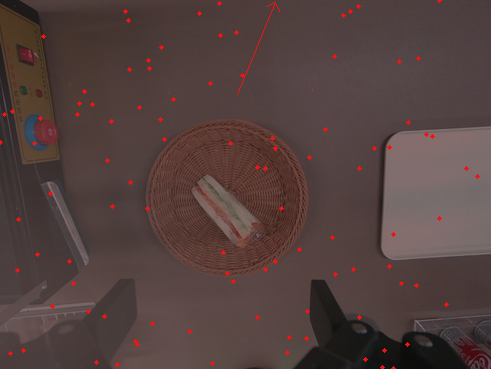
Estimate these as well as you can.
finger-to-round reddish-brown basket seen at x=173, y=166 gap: 41.8 cm
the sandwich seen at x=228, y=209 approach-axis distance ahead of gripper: 33.9 cm
